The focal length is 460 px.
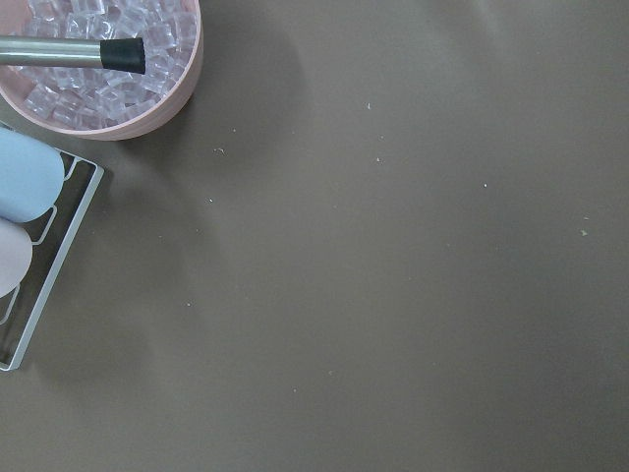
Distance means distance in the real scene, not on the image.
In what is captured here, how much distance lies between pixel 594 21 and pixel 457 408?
0.436m

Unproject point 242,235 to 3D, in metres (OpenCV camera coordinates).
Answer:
(-0.076, -0.003, 0.475)

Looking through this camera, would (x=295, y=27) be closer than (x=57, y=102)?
No

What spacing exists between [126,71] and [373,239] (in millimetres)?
287

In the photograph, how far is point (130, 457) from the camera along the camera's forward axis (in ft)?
1.475

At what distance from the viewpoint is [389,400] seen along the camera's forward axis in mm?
449

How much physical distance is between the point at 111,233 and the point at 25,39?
0.629ft

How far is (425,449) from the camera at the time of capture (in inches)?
17.40

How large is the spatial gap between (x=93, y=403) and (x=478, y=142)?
0.475m

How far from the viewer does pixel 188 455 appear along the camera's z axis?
44.8cm

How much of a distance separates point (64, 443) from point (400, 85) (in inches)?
19.85

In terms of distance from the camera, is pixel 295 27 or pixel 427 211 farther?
pixel 295 27

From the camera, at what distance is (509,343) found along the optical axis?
452mm

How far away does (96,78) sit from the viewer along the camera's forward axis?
0.446m

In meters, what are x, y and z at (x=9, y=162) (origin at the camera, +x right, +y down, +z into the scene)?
(-0.240, -0.060, 0.358)

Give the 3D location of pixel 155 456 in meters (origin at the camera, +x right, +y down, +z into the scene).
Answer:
(-0.157, 0.215, 0.449)

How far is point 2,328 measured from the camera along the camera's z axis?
18.38 inches

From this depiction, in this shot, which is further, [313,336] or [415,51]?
[415,51]

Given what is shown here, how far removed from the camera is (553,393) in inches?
17.52

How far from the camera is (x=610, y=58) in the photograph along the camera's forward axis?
1.596ft

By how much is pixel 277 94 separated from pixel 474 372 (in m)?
0.350
